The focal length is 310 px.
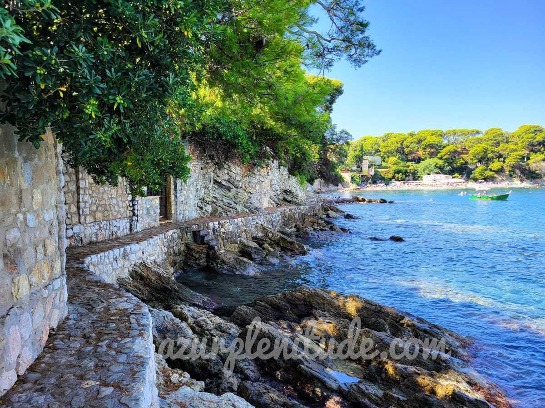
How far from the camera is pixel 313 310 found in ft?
26.4

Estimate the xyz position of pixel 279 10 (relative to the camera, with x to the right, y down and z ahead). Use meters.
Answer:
(0.12, -3.38, 5.38)

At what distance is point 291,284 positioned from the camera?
11656mm

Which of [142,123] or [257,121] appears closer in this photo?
[142,123]

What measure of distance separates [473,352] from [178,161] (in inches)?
348

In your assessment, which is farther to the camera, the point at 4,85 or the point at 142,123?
the point at 142,123

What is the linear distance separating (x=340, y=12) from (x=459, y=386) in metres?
7.23

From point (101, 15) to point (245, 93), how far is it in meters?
4.04

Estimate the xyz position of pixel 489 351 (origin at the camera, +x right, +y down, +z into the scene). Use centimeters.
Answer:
(518, 351, 735)

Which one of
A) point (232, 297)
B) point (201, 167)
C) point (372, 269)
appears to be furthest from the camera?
point (201, 167)

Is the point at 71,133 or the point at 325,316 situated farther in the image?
the point at 325,316

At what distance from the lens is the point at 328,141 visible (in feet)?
108

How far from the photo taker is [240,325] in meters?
6.94

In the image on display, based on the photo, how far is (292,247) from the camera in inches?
642

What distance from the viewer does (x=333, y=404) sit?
15.2ft

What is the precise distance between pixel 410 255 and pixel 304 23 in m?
14.7

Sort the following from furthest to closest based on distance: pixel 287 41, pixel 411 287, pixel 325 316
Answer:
pixel 411 287 > pixel 325 316 > pixel 287 41

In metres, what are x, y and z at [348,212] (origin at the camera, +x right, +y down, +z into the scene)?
(9.13, 1.06, 37.06)

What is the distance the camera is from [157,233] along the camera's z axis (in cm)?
1099

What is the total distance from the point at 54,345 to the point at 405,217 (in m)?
36.2

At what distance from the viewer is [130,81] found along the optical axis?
2.75m

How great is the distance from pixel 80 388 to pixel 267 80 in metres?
5.75

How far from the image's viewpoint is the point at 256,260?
46.7ft
